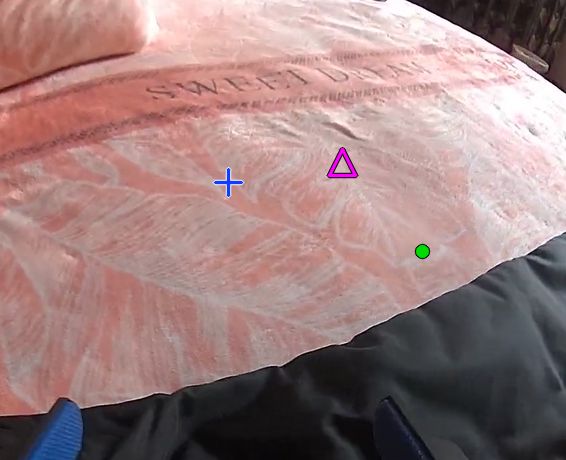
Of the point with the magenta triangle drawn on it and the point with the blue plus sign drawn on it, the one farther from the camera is the point with the magenta triangle drawn on it.
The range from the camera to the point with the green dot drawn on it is eleven inches.
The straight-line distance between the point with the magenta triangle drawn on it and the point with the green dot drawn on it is four inches.
